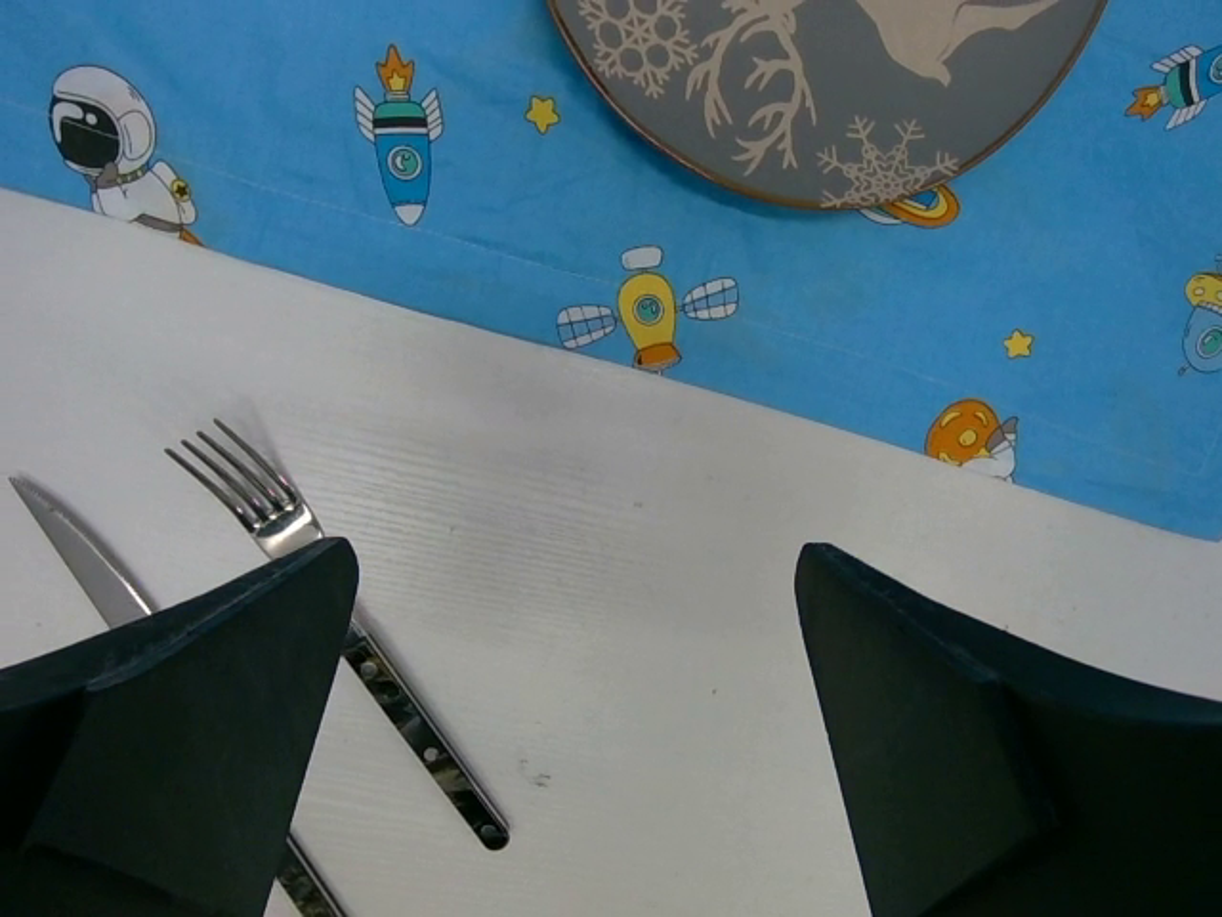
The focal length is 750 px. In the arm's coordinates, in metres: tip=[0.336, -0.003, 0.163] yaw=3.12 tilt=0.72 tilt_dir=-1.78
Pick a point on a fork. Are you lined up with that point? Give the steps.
Fork: pixel (252, 488)
Where the gripper would land if lowered straight down: (530, 447)
Gap right in the picture ≈ -0.105 m
Gap up in the picture ≈ -0.013 m
Picture right, in the arm's axes = (cos(yaw), sin(yaw)) = (cos(3.12), sin(3.12)) = (-1.000, 0.022)
Picture up, in the arm's axes = (-sin(yaw), cos(yaw)) = (-0.022, -1.000)
Move = gap right · picture right + gap up · picture up = -0.105 · (-1.000, 0.022) + (-0.013) · (-0.022, -1.000) = (0.105, 0.011) m
Goal = tip + move = (0.336, -0.003) + (0.105, 0.011) = (0.441, 0.008) m
Distance to move = √(0.105² + 0.011²) = 0.106 m
Lined up (within 0.02 m)? 0.106 ≥ 0.02, so no
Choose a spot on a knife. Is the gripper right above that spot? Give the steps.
Knife: pixel (107, 583)
Where the gripper would land if lowered straight down: (530, 447)
Gap right in the picture ≈ -0.161 m
Gap up in the picture ≈ -0.049 m
Picture right, in the arm's axes = (cos(yaw), sin(yaw)) = (cos(3.12), sin(3.12)) = (-1.000, 0.022)
Picture up, in the arm's axes = (-sin(yaw), cos(yaw)) = (-0.022, -1.000)
Move = gap right · picture right + gap up · picture up = -0.161 · (-1.000, 0.022) + (-0.049) · (-0.022, -1.000) = (0.162, 0.045) m
Goal = tip + move = (0.336, -0.003) + (0.162, 0.045) = (0.498, 0.042) m
Distance to move = √(0.162² + 0.045²) = 0.168 m
Lined up (within 0.02 m)? 0.168 ≥ 0.02, so no
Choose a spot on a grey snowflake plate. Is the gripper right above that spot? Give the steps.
Grey snowflake plate: pixel (804, 104)
Where the gripper would land if lowered straight down: (530, 447)
Gap right in the picture ≈ 0.098 m
Gap up in the picture ≈ 0.126 m
Picture right, in the arm's axes = (cos(yaw), sin(yaw)) = (cos(3.12), sin(3.12)) = (-1.000, 0.022)
Picture up, in the arm's axes = (-sin(yaw), cos(yaw)) = (-0.022, -1.000)
Move = gap right · picture right + gap up · picture up = 0.098 · (-1.000, 0.022) + 0.126 · (-0.022, -1.000) = (-0.101, -0.124) m
Goal = tip + move = (0.336, -0.003) + (-0.101, -0.124) = (0.235, -0.127) m
Distance to move = √((-0.101)² + (-0.124)²) = 0.160 m
Lined up (within 0.02 m)? 0.160 ≥ 0.02, so no
